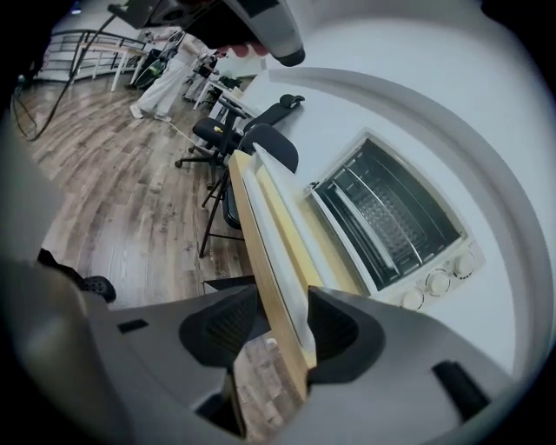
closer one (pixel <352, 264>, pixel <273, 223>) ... Pixel <273, 223>
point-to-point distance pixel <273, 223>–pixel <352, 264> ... 0.228 m
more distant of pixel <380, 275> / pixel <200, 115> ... Pixel <200, 115>
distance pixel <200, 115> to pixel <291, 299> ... 3.362 m
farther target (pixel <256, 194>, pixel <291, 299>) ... Pixel <256, 194>
